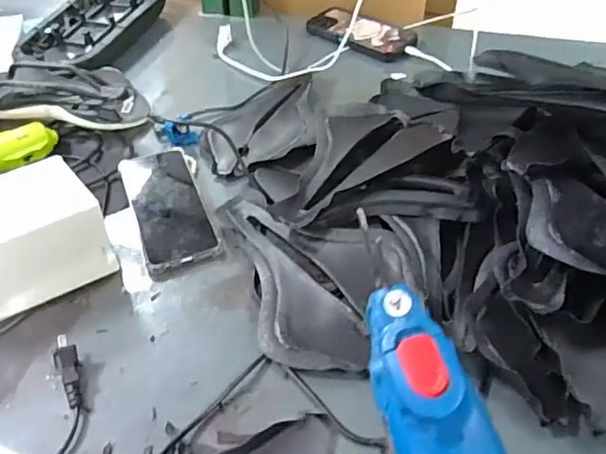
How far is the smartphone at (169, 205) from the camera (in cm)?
61.7
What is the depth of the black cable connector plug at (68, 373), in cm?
46.9
